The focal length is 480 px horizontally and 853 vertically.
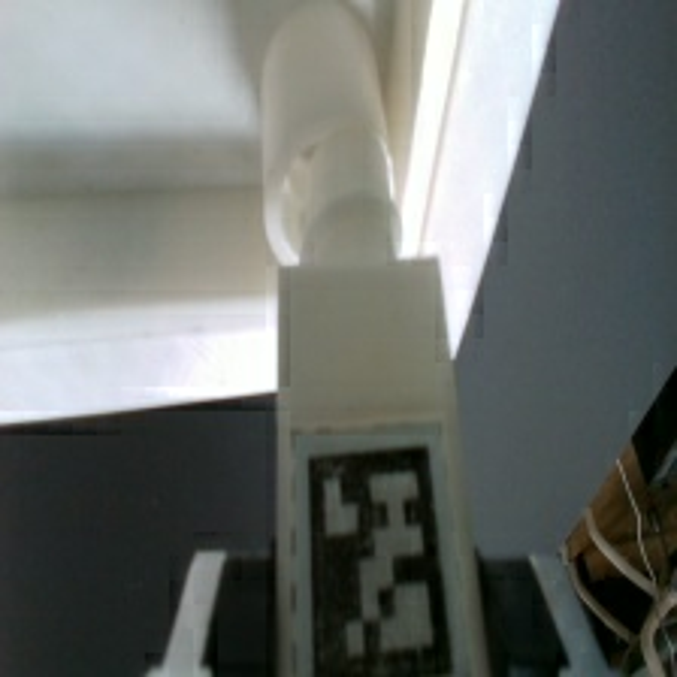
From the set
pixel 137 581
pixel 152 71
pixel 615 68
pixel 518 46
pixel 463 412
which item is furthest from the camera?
pixel 137 581

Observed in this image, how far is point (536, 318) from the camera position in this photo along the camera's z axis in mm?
210

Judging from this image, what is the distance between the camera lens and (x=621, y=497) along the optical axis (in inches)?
81.69

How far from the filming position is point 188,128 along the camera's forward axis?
136 millimetres

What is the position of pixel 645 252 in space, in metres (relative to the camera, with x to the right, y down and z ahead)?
(0.126, -0.019, 0.200)

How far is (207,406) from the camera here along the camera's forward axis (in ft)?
0.67

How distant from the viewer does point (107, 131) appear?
0.13 meters

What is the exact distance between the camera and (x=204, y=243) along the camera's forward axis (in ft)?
0.46

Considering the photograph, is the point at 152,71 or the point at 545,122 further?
the point at 545,122

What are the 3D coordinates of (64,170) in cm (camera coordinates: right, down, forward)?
(-7.9, -2.6, 13.6)

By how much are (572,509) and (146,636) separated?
0.28 m

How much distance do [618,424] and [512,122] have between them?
0.20 metres

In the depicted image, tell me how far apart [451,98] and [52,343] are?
0.11 m

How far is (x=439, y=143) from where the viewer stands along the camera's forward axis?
116 millimetres

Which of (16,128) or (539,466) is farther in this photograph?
(539,466)

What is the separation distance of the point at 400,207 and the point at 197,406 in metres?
0.11

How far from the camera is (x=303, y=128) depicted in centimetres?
11.4

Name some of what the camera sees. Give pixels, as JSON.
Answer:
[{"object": "leg", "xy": [364, 394]}]
